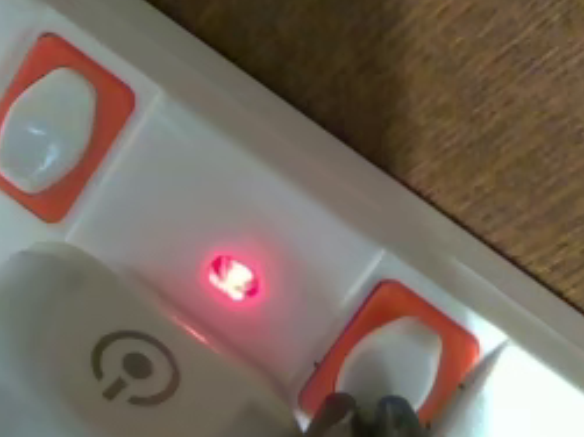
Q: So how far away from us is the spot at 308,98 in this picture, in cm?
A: 11.1 cm
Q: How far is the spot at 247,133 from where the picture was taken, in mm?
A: 98 mm
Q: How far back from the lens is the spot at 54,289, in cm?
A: 8.8 cm
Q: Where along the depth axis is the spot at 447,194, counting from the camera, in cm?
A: 10.9 cm
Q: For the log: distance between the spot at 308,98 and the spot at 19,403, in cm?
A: 5.6 cm
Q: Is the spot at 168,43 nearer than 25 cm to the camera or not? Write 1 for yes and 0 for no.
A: 1
